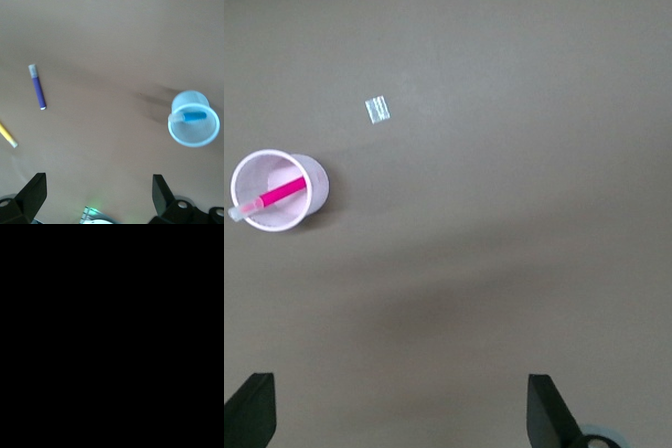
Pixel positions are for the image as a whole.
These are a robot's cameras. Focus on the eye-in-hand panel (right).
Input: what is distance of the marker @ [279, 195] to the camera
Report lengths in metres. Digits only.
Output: 0.498
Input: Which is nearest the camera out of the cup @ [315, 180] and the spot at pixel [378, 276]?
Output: cup @ [315, 180]
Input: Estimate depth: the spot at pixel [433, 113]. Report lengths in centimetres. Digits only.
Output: 54.6
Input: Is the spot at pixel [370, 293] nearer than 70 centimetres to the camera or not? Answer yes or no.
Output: Yes
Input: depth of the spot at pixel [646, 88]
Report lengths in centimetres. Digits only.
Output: 54.9
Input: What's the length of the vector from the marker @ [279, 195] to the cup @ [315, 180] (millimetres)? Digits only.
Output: 45
